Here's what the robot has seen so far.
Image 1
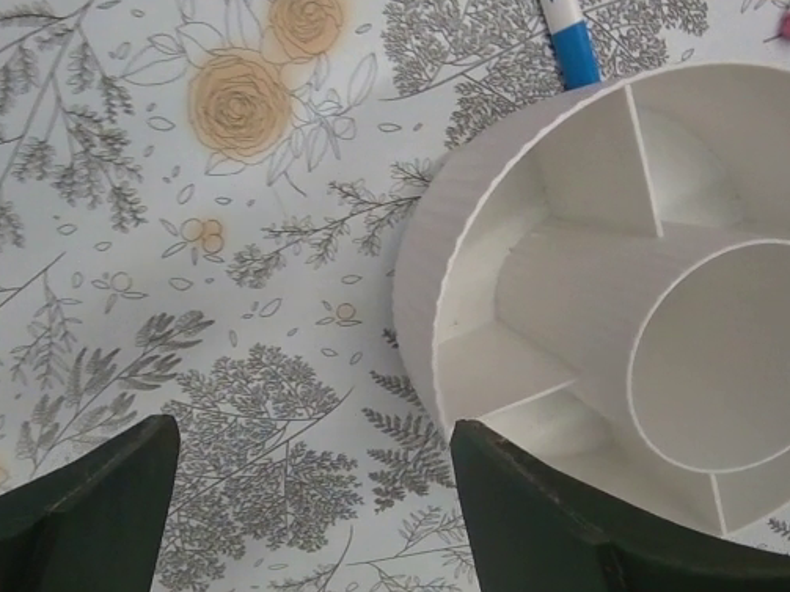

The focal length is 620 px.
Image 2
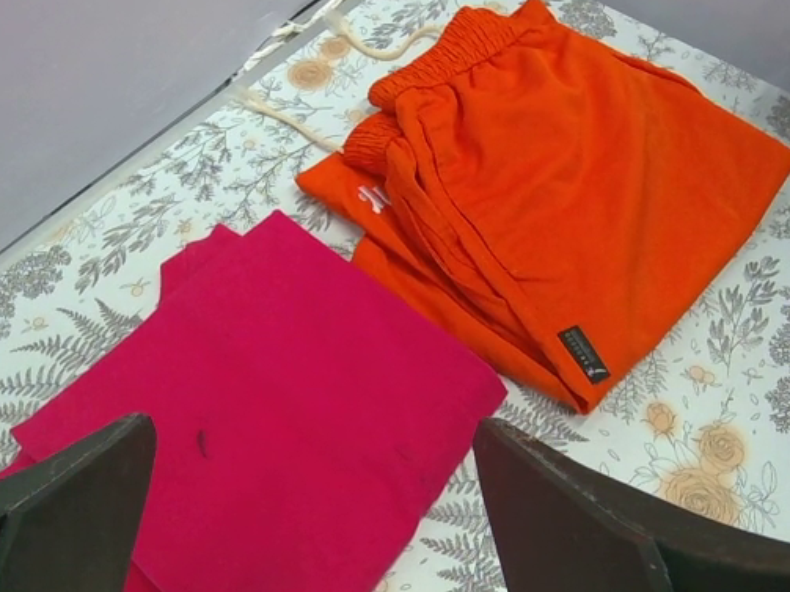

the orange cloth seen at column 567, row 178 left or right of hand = right
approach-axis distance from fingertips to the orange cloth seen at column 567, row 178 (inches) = 12
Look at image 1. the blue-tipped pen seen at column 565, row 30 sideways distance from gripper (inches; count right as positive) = +4
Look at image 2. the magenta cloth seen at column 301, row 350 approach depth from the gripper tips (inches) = 7
